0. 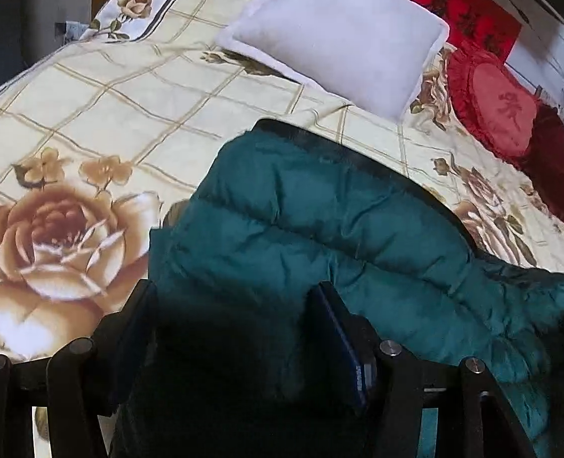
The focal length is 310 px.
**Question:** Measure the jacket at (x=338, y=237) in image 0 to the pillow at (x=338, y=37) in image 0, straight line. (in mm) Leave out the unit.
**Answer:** 509

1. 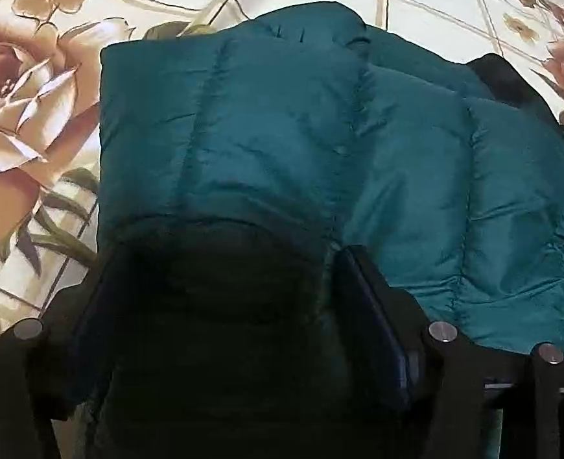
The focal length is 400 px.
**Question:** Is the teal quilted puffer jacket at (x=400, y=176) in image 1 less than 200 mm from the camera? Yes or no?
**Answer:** yes

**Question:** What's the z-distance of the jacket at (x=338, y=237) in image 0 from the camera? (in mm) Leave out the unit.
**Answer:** 134

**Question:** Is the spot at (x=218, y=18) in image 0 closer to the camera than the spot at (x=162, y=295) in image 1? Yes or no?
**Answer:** no

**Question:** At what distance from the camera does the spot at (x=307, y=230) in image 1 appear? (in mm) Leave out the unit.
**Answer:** 115

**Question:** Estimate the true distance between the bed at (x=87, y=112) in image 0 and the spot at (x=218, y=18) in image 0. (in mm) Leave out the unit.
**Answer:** 417

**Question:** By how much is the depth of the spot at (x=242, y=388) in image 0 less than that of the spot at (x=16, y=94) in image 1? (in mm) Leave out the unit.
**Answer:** 58

